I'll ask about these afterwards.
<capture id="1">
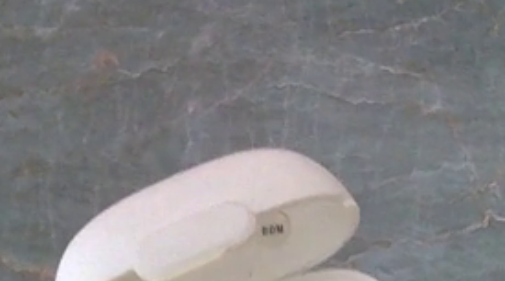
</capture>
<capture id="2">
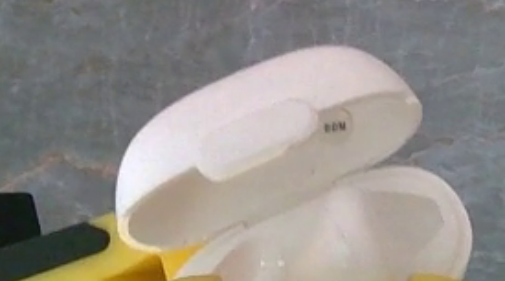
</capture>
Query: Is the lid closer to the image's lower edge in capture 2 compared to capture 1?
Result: No
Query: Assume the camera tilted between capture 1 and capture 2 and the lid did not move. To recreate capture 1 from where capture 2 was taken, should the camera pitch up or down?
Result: Up
